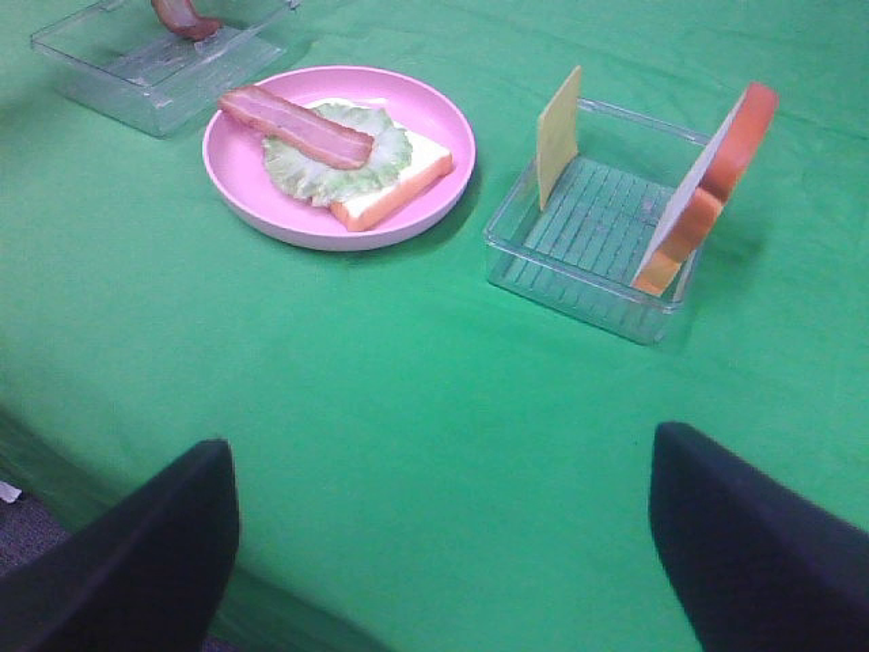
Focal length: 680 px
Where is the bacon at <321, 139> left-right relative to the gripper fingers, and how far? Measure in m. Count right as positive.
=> -0.077
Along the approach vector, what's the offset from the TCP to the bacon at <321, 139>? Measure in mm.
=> 423
